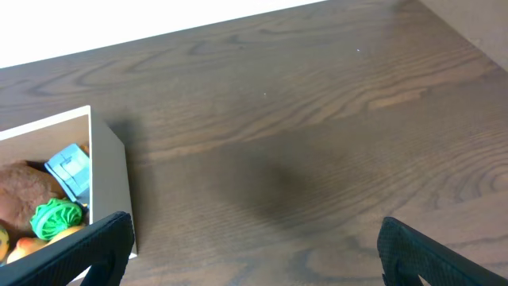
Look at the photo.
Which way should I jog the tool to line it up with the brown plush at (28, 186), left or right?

Left, no doubt.

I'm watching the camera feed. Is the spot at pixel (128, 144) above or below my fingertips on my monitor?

In the image, the spot at pixel (128, 144) is above the fingertips.

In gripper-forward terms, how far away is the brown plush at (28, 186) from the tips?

Around 189 millimeters to go.

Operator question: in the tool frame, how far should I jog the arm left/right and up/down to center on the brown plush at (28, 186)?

You'd move 275 millimeters to the left and 109 millimeters down.

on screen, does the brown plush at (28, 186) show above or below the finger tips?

In the 2D image, the brown plush at (28, 186) is above the finger tips.

